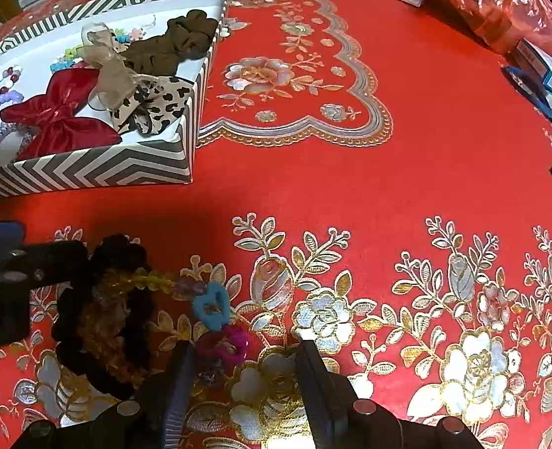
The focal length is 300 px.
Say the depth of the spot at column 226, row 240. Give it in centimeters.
14.2 cm

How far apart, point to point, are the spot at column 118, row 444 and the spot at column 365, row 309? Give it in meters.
0.113 m

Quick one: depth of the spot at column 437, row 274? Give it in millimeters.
141 mm

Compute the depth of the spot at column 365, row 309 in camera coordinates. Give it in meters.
0.132 m

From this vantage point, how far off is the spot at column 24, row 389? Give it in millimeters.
101 mm

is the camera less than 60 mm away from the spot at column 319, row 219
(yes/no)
no

